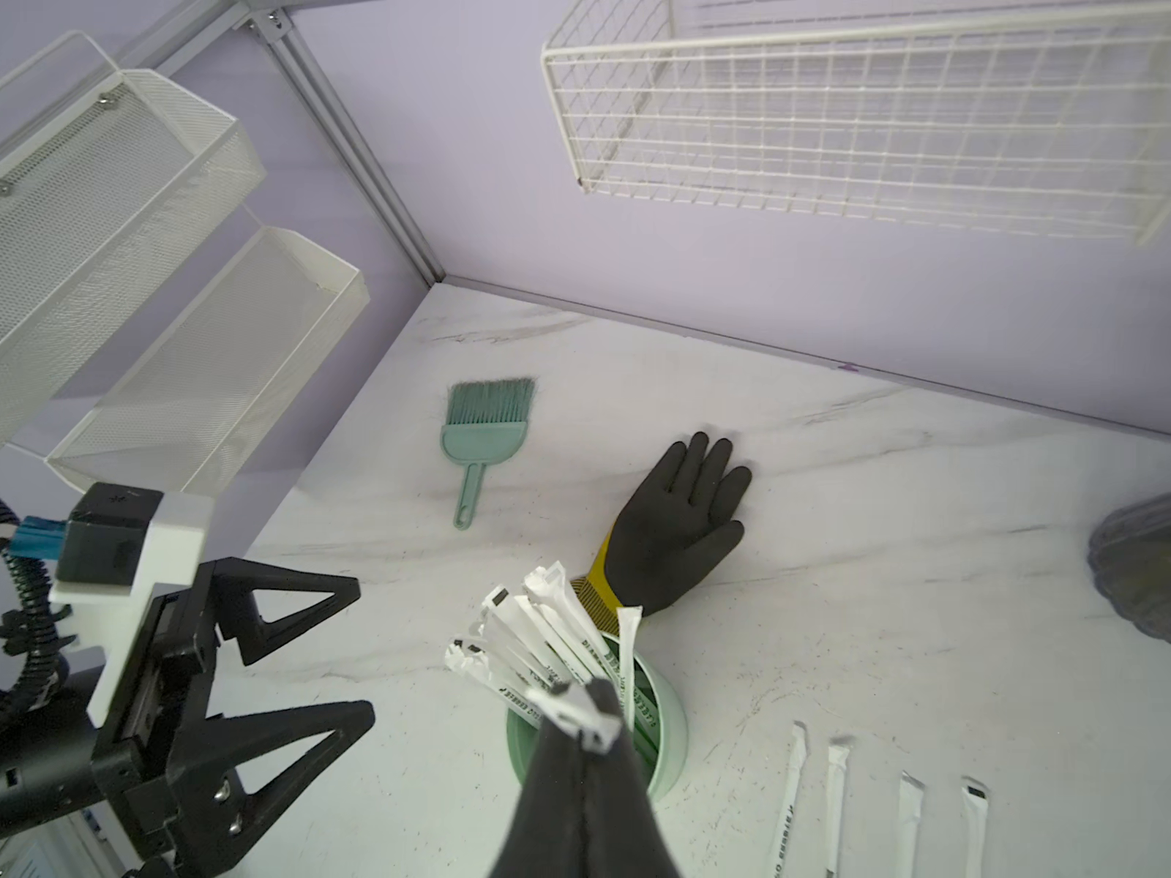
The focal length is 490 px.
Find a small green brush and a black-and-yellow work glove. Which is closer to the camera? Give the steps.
Small green brush: pixel (485, 425), depth ≈ 63.5 cm
Black-and-yellow work glove: pixel (675, 532), depth ≈ 49.0 cm
Comparison: 49.0 < 63.5
Answer: black-and-yellow work glove
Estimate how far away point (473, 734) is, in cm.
47.0
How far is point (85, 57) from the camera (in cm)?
44.2
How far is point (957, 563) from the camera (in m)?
0.428
